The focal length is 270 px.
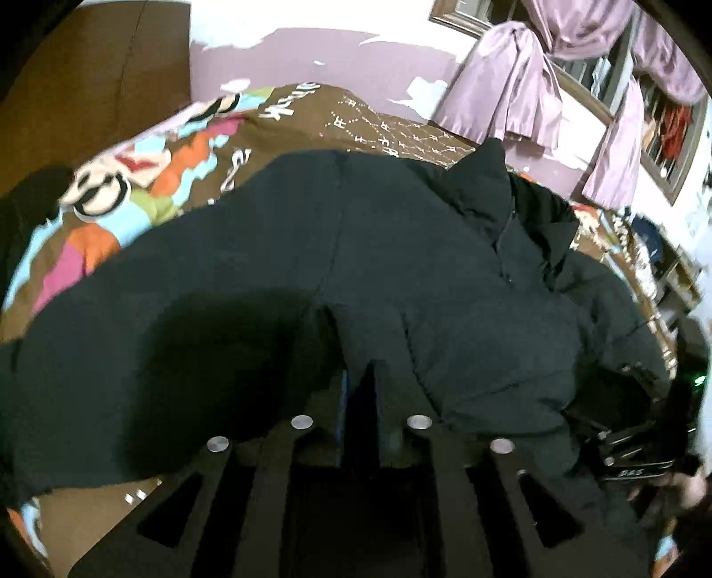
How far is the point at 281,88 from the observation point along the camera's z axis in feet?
1.921

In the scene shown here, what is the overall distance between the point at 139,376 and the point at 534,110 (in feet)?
3.800

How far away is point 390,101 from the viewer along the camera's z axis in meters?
0.789

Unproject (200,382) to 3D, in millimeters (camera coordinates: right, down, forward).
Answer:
(-86, 45, 125)

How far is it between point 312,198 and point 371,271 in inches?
3.02

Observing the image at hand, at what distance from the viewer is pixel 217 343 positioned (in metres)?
0.139

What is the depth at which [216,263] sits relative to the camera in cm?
16.4

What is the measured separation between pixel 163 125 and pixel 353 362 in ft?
3.166

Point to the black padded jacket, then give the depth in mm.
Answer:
(356,249), 171 mm

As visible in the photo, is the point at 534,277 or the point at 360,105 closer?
the point at 534,277

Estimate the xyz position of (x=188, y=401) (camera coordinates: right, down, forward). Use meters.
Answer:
(-0.090, 0.055, 0.117)

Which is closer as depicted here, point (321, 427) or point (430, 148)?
point (321, 427)

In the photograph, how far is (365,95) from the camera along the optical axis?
0.781m

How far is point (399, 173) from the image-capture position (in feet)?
0.796

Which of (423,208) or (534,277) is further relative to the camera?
(534,277)

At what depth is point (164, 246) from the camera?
172mm

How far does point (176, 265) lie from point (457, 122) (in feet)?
3.162

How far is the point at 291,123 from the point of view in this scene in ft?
1.580
